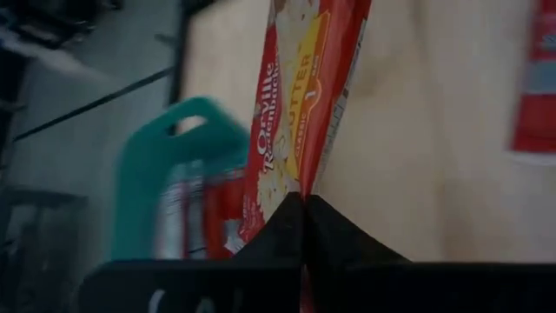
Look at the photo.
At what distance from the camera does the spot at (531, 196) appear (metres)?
About 0.220 m.

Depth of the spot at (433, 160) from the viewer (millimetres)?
About 263 mm.

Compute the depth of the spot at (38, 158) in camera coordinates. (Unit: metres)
About 2.908 m.

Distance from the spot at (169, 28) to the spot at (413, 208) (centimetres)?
About 245.0 cm.

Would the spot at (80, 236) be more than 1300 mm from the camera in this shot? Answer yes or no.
Yes.

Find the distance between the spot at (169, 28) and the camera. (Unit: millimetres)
About 2217 mm.

